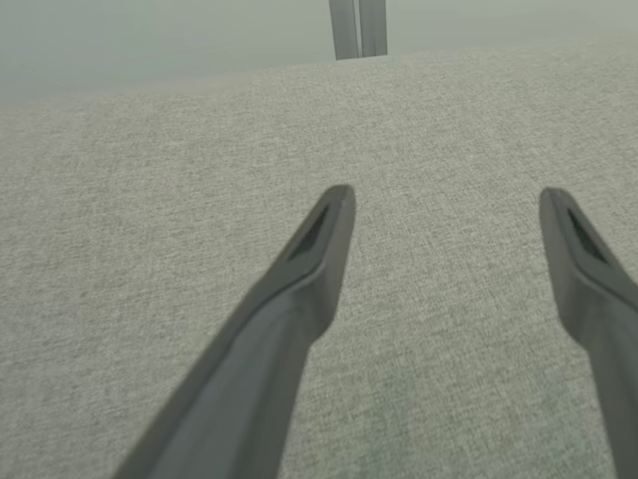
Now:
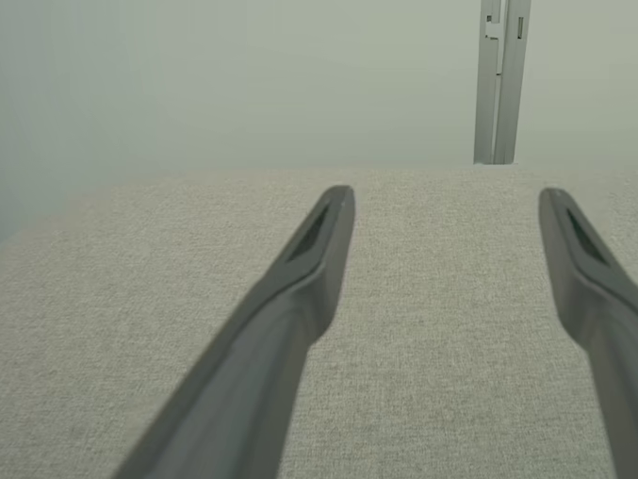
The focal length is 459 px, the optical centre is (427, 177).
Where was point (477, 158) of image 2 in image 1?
[340, 48]
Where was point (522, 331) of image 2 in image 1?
[397, 377]
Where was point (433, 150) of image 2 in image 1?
[279, 51]
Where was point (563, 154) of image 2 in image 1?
[445, 41]
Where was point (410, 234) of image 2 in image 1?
[189, 195]
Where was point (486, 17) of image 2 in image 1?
out of view
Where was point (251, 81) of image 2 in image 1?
out of view
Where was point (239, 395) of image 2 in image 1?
on the gripper
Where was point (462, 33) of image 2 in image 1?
out of view
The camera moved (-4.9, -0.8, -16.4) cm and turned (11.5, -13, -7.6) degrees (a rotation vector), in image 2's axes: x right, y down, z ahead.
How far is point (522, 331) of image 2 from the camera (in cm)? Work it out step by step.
Same point in image 1: (397, 377)
Lens distortion: small
With the camera's turn undone = (397, 377) rotated by (-11.5, 13, 7.6) degrees = (468, 501)
Disparity in y = 501 - 331 = 170 px
Pixels from centre = 501 - 177 = 324 px
Depth = (focal length · move down - pixels from centre · move ahead) / disparity = (459 · (-0.8) - 324 · (-16.4)) / 170 = (-367.2 - (-5313.6)) / 170 = 4946.4 / 170 = 29.1 cm
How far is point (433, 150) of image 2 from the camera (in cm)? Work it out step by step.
Same point in image 1: (279, 51)
Lens distortion: small
With the camera's turn undone = (279, 51) rotated by (-11.5, 13, 7.6) degrees = (402, 139)
Disparity in x = 402 - 433 = -31 px
Pixels from centre = 402 - 427 = -25 px
Depth = (focal length · move right - pixels from centre · move ahead) / disparity = (459 · (-4.9) - (-25) · (-16.4)) / (-31) = (-2249.1 - 410) / (-31) = -2659.1 / (-31) = 85.8 cm
